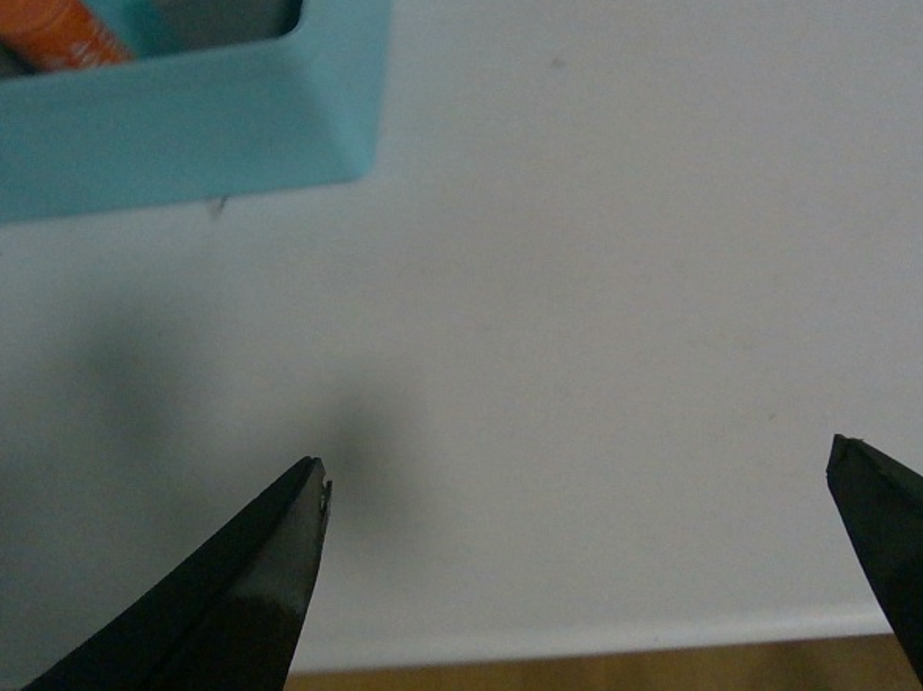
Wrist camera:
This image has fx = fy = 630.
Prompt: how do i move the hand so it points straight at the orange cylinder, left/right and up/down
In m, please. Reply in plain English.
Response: That's 0.245m left and 0.041m up.

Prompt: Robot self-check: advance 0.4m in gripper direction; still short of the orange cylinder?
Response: no

